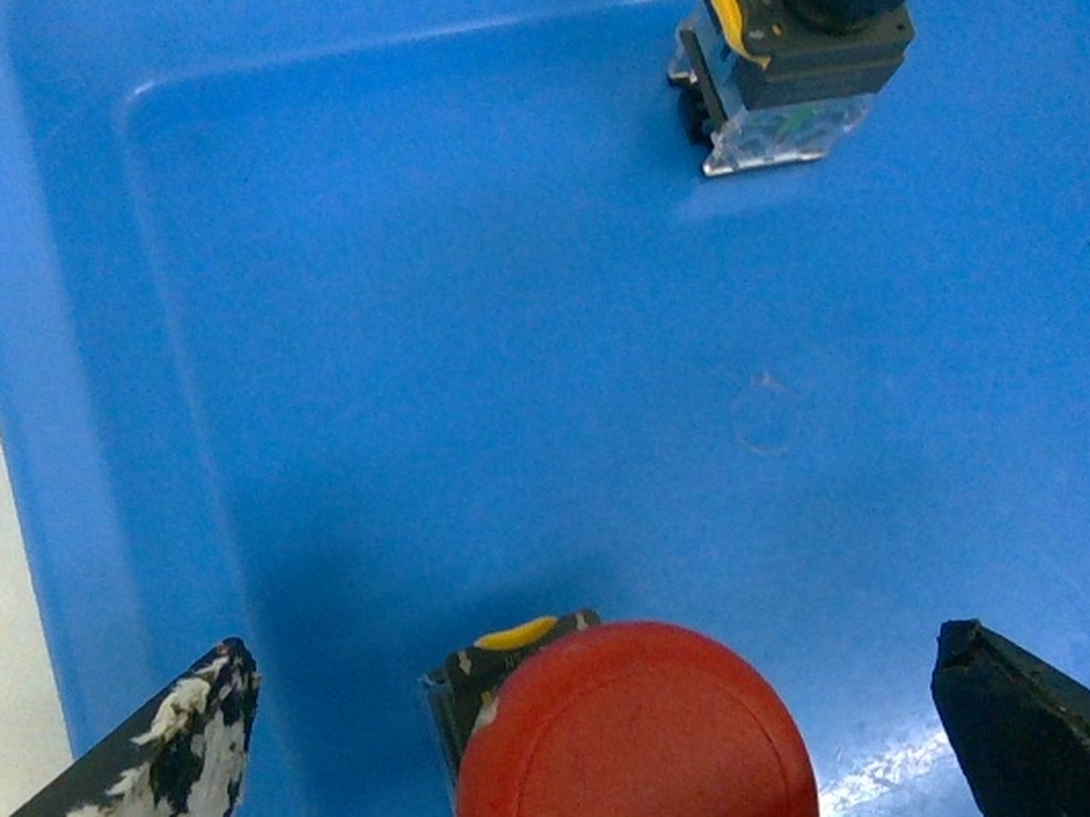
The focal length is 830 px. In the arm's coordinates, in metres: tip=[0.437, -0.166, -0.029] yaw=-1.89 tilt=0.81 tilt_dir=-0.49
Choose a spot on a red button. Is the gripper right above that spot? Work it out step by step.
Red button: pixel (638, 789)
Going straight down, the gripper lands at: (604, 668)
Gap right in the picture ≈ 0.000 m
Gap up in the picture ≈ -0.012 m
Picture right, in the arm's axes = (cos(yaw), sin(yaw)) = (cos(-1.89), sin(-1.89)) = (-0.314, -0.949)
Picture up, in the arm's axes = (-sin(yaw), cos(yaw)) = (0.949, -0.314)
Move = gap right × picture right + gap up × picture up = 0.000 × (-0.314, -0.949) + (-0.012) × (0.949, -0.314) = (-0.011, 0.004) m
Goal = tip + move = (0.437, -0.166) + (-0.011, 0.004) = (0.426, -0.162) m
Distance to move = √((-0.011)² + 0.004²) = 0.012 m
Lined up (within 0.02 m)? 0.012 < 0.02, so yes
